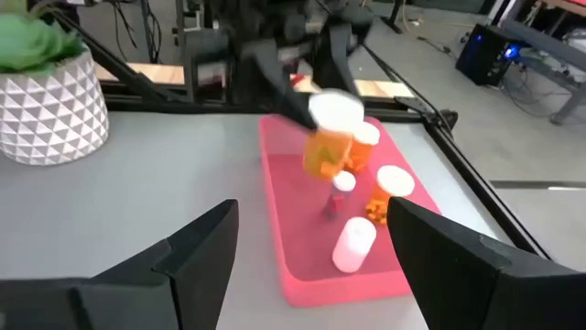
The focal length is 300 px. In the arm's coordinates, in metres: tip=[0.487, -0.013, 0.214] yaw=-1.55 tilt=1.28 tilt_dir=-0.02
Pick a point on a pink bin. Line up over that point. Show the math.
Pink bin: pixel (318, 285)
Going straight down, the gripper lands: below the image
Gap right in the image ≈ 0.031 m
Gap up in the image ≈ 0.061 m
Image right, in the arm's axes = (cos(yaw), sin(yaw)) = (cos(-1.55), sin(-1.55)) = (0.021, -1.000)
Image up, in the arm's axes = (-sin(yaw), cos(yaw)) = (1.000, 0.021)
Move = gap right × image right + gap up × image up = 0.031 × (0.021, -1.000) + 0.061 × (1.000, 0.021) = (0.062, -0.030) m
New position = tip + move = (0.487, -0.013) + (0.062, -0.030) = (0.549, -0.043) m
Distance to move = √(0.062² + (-0.030)²) = 0.069 m
Lined up before moving (within 0.02 m)? 0.069 ≥ 0.02, so no
